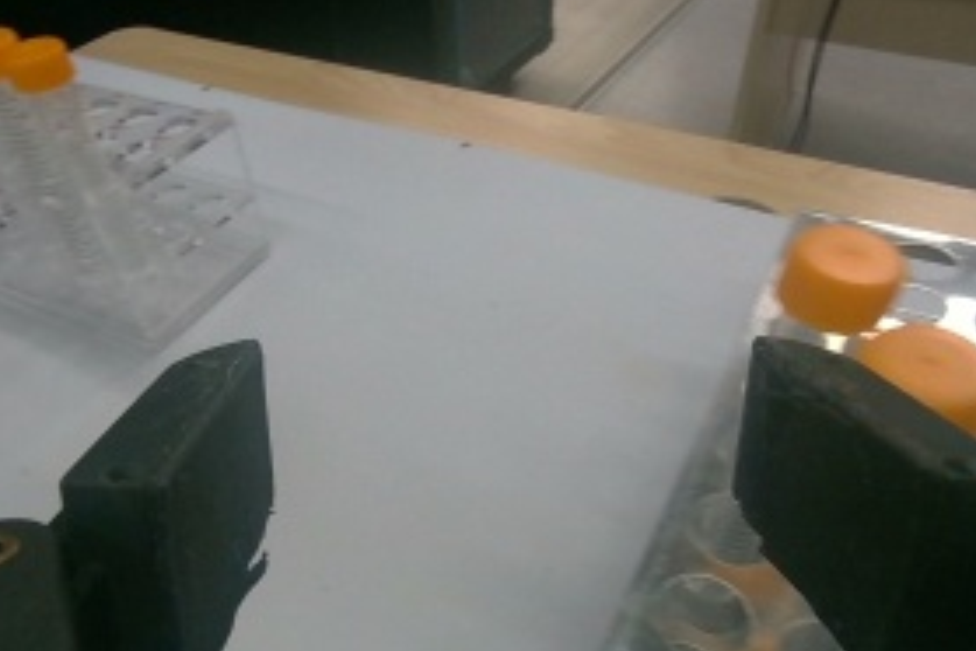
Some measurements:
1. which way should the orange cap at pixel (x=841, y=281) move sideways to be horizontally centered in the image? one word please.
Left
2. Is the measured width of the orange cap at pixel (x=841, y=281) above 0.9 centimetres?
Yes
